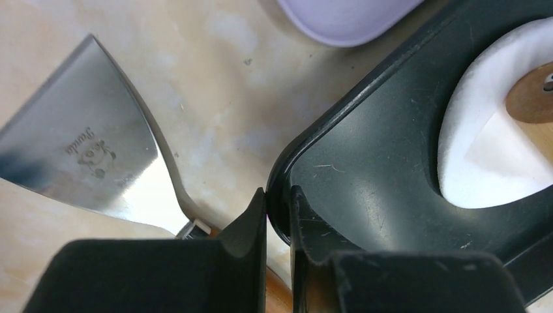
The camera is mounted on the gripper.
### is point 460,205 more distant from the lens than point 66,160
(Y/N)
Y

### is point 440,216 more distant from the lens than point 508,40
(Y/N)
Y

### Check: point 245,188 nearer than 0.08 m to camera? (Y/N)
N

